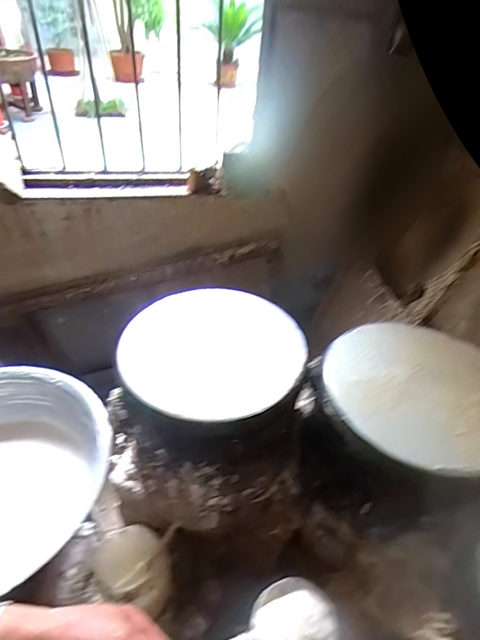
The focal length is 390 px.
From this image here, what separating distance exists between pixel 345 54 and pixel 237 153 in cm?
45.6

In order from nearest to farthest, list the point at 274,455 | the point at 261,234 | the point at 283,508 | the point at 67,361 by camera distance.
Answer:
the point at 274,455, the point at 283,508, the point at 261,234, the point at 67,361

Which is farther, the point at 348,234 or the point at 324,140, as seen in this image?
the point at 348,234

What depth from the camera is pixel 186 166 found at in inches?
57.95

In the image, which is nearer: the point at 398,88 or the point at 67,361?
the point at 398,88

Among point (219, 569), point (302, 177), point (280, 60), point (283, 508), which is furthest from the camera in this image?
point (302, 177)

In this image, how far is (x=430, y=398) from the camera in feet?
2.46

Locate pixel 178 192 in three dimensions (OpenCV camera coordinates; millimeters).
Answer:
(-225, -472, 1441)

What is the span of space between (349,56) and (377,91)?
0.500 ft

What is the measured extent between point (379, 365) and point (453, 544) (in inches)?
13.29

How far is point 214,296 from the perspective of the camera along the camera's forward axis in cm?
95.1

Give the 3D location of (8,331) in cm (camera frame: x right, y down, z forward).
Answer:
(-95.8, 4.8, 162.8)

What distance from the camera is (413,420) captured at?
0.71 meters

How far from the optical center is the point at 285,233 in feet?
4.81

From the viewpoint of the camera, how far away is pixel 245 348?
3.128 ft

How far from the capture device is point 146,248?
4.995 ft

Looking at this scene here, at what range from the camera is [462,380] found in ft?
2.65

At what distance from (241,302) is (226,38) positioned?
0.89 m

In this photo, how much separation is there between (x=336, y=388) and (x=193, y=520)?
45.1 centimetres

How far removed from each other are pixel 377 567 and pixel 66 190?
4.958 ft

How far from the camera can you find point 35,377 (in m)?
1.02

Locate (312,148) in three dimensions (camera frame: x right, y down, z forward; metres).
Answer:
(0.238, -0.567, 1.288)

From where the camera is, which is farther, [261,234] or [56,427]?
[261,234]
